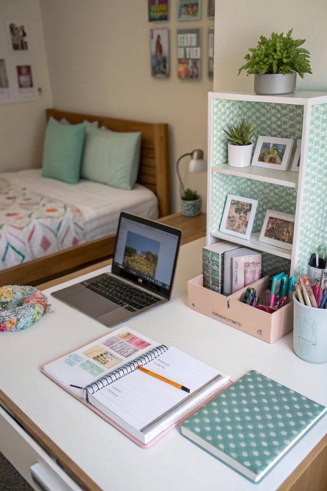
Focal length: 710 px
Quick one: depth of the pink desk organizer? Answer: 135 centimetres
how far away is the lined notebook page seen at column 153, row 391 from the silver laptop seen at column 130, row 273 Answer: 41 centimetres
